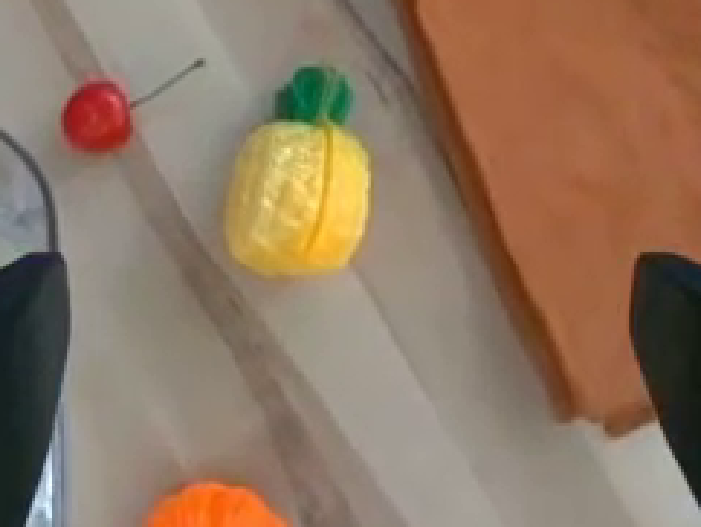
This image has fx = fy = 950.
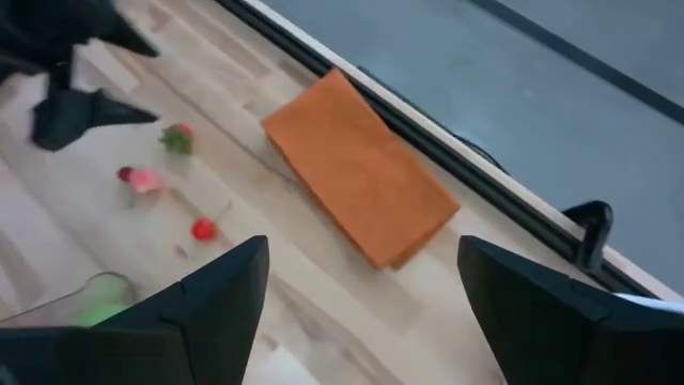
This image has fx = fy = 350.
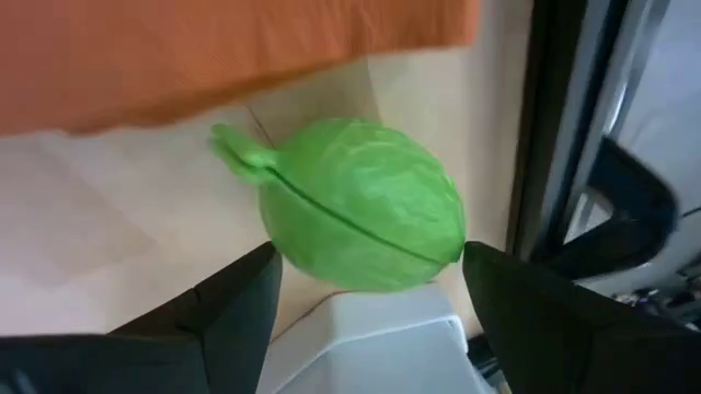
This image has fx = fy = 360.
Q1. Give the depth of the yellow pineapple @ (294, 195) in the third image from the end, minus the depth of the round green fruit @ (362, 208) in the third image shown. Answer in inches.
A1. 8.8 inches

